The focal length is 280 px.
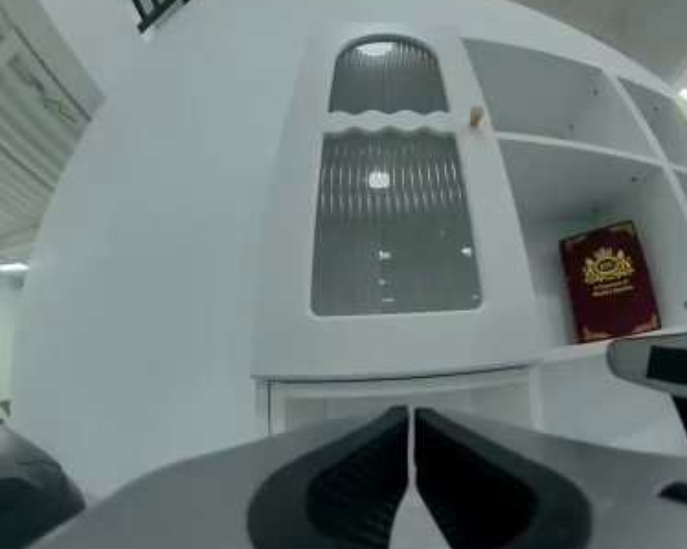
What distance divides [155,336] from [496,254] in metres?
0.688

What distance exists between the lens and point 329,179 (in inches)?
13.31

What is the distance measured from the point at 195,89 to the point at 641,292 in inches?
55.37

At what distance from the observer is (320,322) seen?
0.276m

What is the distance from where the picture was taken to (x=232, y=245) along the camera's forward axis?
62.2 centimetres

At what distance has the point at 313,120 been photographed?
0.369 meters

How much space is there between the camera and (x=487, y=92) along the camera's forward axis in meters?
0.557

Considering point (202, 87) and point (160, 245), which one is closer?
point (160, 245)

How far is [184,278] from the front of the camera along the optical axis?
2.025 feet

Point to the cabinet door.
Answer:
[394, 226]

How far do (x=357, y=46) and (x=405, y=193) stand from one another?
1.162 ft

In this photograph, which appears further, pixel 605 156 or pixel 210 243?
pixel 210 243

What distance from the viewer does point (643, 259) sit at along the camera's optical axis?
32.6 centimetres

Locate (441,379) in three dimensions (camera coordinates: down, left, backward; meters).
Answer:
(0.106, -0.095, -0.255)

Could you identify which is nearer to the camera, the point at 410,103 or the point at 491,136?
the point at 491,136

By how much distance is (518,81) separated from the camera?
1.661ft

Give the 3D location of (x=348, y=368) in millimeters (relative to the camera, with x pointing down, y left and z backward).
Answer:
(89, -2, -258)

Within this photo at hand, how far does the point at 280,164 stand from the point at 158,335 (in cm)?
48.9
